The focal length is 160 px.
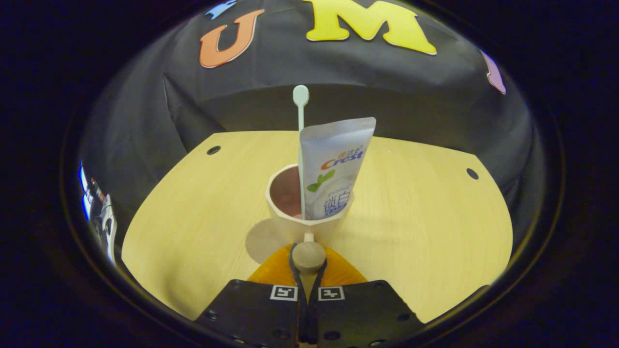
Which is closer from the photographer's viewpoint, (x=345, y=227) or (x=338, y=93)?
(x=345, y=227)

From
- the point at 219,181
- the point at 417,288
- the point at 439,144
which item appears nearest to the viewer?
the point at 417,288

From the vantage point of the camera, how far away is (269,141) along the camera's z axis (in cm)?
40.0

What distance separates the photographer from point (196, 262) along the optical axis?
17.0cm

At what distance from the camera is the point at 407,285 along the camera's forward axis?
128 millimetres

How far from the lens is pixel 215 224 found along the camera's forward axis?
8.73 inches

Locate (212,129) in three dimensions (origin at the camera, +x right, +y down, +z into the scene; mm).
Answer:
(-416, -300, 564)

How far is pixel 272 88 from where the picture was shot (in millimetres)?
403

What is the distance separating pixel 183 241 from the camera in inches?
7.73

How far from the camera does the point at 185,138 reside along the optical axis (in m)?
0.602

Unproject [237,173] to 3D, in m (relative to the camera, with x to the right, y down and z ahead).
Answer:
(-0.145, -0.037, 0.309)

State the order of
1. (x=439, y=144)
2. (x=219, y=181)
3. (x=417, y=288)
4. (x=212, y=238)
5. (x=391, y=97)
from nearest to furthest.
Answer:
(x=417, y=288) → (x=212, y=238) → (x=219, y=181) → (x=391, y=97) → (x=439, y=144)

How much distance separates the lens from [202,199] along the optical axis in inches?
10.40

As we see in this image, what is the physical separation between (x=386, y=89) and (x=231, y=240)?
1.744 feet

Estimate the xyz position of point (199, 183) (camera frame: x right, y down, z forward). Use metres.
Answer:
(-0.241, -0.014, 0.299)

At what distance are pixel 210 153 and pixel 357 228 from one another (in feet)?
1.444

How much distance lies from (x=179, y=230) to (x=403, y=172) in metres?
0.444

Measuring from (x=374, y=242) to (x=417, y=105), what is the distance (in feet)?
1.484

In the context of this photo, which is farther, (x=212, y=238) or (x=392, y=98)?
(x=392, y=98)

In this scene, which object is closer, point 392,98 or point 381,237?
point 381,237

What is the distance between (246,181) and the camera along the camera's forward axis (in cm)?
28.9

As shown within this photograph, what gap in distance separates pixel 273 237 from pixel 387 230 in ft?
0.510

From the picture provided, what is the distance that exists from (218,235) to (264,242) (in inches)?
3.08
